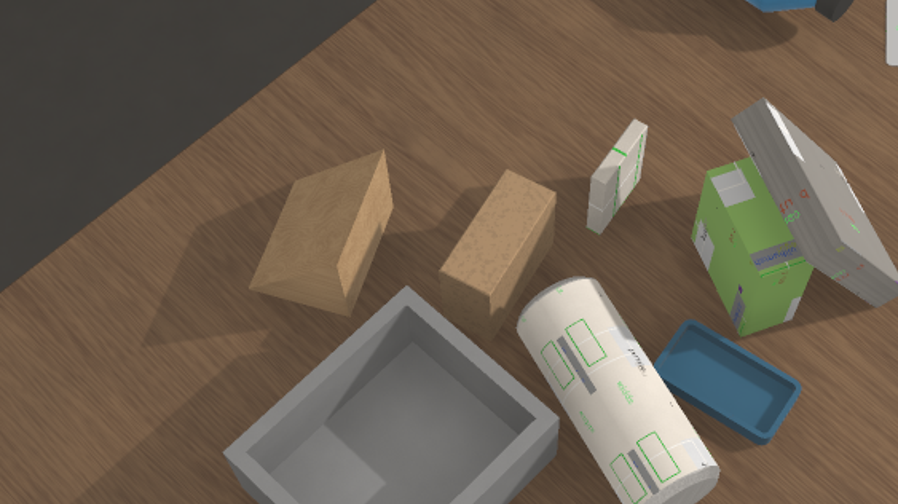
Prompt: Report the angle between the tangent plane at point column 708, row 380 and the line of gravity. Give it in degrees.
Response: 90°

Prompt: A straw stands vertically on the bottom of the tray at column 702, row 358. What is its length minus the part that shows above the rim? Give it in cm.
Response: 0.8 centimetres

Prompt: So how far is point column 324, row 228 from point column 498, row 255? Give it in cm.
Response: 10.3 centimetres

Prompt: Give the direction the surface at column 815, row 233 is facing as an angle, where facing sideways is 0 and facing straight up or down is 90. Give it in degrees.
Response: 56°

